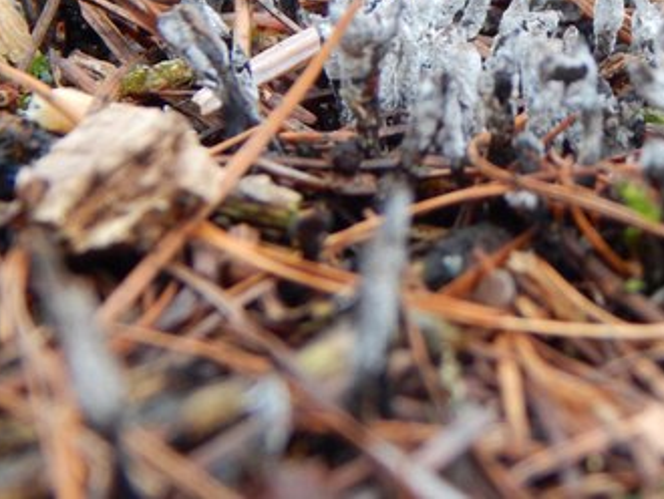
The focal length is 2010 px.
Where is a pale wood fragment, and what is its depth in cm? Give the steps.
Location: (119, 178)
Edge pixels: (27, 202), (208, 153)
Apparent span = sqrt((208 - 27)^2 + (202 - 153)^2) = 188 px
Physical span: about 2.0 cm
Distance = focal length * physical span / apparent span = 2010 * 2.0 / 188 = 21.4 cm
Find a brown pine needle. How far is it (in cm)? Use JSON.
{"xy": [226, 178], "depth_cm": 22.4}
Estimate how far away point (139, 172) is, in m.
0.22
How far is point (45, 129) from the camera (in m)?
0.23
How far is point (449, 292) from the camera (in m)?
0.22
